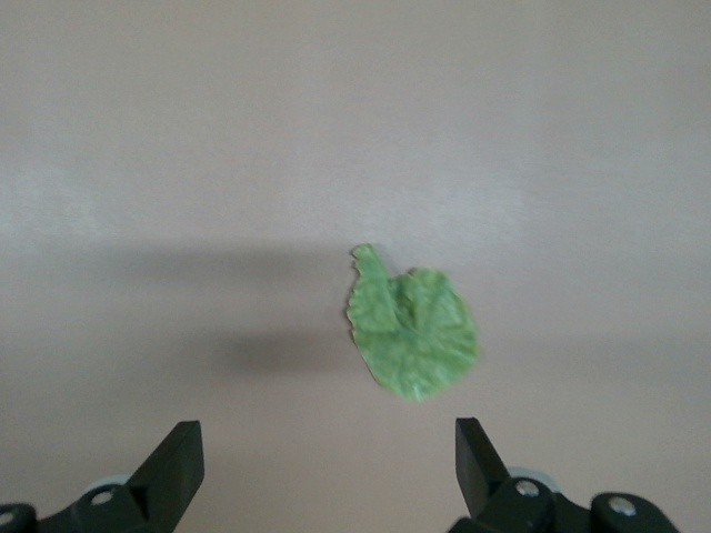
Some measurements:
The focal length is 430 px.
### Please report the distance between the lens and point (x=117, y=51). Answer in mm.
Around 353 mm

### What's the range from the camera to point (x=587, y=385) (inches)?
Around 14.9 in

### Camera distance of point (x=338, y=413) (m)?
Around 0.375 m

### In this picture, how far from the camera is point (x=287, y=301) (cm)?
Around 36.8 cm

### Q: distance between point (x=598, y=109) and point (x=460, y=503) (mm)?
Around 364 mm

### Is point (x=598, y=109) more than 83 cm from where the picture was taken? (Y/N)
N

